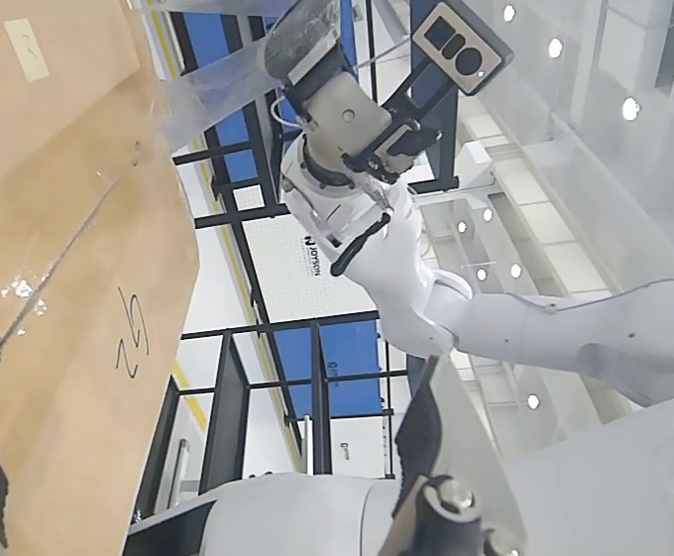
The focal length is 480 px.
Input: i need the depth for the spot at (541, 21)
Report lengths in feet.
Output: 17.8
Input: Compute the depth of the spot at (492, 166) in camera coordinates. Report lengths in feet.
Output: 18.0
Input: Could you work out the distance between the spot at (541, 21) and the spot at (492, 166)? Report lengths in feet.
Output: 4.6
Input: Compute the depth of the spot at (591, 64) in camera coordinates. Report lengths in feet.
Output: 16.7
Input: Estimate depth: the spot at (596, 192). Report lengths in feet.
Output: 16.7
